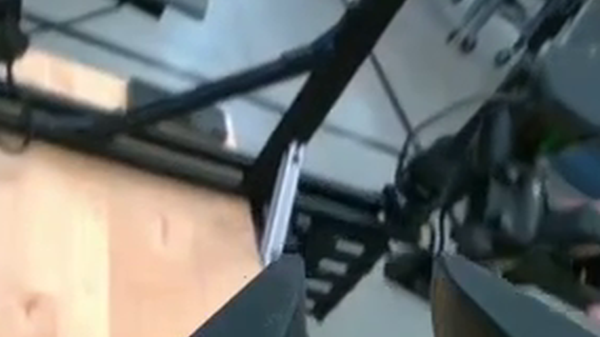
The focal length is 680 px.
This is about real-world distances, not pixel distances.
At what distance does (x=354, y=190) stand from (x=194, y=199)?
0.904 ft

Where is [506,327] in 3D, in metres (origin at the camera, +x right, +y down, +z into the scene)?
(0.024, 0.018, 0.078)

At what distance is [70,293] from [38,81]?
0.31 m

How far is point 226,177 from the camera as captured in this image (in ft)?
2.86

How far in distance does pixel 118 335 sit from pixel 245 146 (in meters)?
0.37

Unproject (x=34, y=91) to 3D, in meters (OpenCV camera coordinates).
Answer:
(-0.305, -0.089, 0.783)

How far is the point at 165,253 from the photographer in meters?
0.73

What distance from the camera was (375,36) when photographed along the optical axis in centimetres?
74.9

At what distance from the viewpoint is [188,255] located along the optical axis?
0.75 m

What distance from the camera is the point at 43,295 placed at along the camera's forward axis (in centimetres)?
60.8

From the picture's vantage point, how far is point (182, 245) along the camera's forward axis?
0.76 meters

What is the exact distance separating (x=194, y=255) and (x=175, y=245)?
2.4cm

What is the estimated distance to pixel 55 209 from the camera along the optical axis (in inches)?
27.32

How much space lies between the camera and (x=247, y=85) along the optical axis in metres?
0.77

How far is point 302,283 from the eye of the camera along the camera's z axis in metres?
0.10

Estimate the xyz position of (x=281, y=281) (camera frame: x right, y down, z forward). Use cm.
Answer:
(-0.3, 1.6, 9.5)
